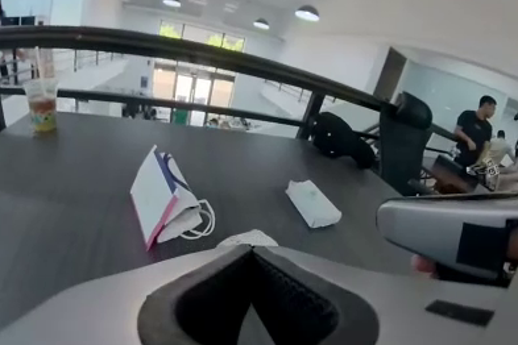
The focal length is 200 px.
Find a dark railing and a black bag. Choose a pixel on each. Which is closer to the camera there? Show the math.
Dark railing: at (154, 46), depth ≈ 57.2 cm
Black bag: at (345, 138), depth ≈ 64.7 cm
Comparison: 57.2 < 64.7
Answer: dark railing
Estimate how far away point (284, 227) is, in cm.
34.1
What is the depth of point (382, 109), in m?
0.984
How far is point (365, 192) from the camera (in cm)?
53.2
